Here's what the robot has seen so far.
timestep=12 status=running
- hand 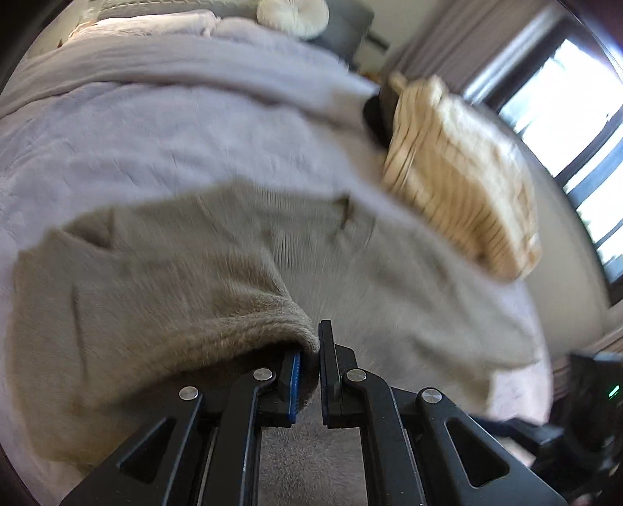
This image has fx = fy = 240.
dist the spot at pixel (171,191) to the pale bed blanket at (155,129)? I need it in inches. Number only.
5.0
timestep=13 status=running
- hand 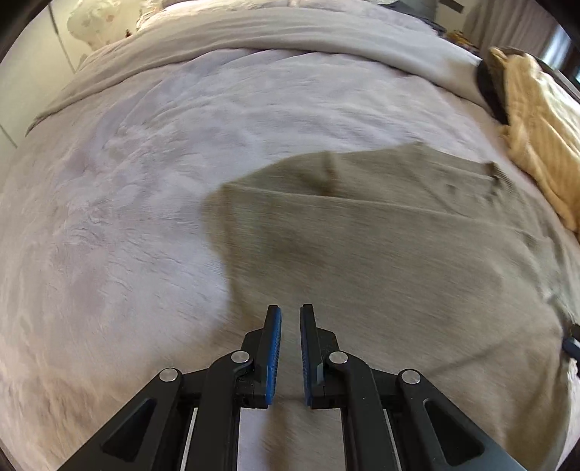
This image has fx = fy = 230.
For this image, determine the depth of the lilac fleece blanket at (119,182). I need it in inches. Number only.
7.4
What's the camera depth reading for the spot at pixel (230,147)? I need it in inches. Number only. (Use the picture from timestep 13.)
8.4
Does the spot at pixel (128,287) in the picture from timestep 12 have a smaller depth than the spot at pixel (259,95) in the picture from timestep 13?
Yes
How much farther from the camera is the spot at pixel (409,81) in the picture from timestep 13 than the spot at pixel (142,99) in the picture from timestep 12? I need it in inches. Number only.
3.0
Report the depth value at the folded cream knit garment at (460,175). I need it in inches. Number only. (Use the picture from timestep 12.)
13.6
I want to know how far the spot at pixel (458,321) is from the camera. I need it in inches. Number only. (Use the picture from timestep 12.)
11.7
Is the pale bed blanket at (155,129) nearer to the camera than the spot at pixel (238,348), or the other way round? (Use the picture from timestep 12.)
spot at pixel (238,348)
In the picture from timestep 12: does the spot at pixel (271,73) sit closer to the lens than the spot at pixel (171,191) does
No
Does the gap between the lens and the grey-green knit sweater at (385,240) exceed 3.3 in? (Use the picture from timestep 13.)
Yes
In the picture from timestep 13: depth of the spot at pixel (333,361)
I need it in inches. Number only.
2.8
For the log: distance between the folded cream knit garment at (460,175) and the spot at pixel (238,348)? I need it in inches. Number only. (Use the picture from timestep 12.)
16.8
